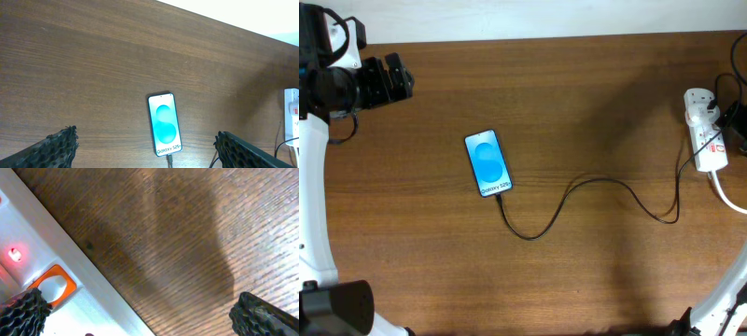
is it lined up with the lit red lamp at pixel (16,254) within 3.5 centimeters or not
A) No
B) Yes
A) No
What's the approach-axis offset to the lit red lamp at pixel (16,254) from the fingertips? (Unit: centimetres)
0.9 centimeters.
